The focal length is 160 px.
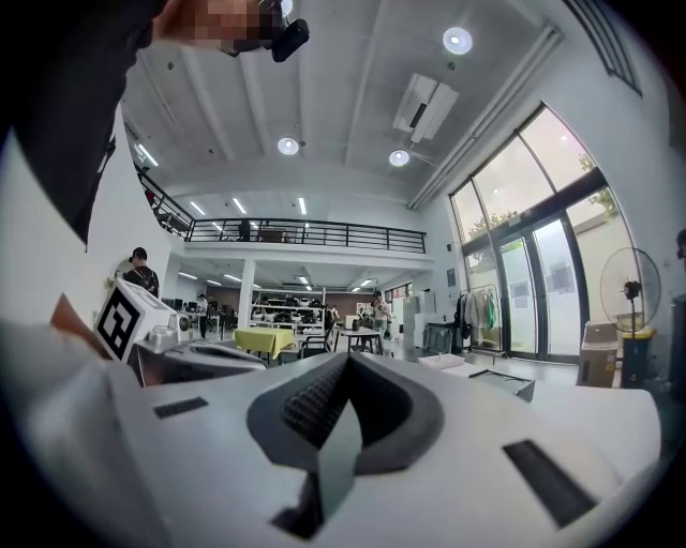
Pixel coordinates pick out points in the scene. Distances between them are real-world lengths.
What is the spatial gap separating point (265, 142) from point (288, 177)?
1.418 metres

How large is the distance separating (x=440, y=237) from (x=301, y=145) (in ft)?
16.494

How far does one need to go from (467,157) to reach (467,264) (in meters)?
2.850

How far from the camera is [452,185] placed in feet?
13.121

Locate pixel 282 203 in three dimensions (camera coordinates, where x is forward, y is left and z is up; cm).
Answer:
(662.9, 294.8, 301.0)

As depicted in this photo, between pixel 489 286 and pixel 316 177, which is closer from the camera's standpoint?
pixel 489 286

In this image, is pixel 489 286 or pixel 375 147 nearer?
pixel 489 286

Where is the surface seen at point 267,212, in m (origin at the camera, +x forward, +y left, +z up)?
(7.145, 3.945, 2.862)

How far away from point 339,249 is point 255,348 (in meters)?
3.049

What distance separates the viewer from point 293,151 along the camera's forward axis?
11.570ft

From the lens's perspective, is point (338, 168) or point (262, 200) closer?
point (338, 168)

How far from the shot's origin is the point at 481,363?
235.4 cm

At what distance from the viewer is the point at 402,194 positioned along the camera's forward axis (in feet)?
17.848

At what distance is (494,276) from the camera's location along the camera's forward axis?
2.896 metres

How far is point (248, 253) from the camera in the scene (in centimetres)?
400.9

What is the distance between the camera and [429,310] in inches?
177.36

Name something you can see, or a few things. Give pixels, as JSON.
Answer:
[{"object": "dark box", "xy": [502, 381]}]

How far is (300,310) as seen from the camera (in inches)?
168.74
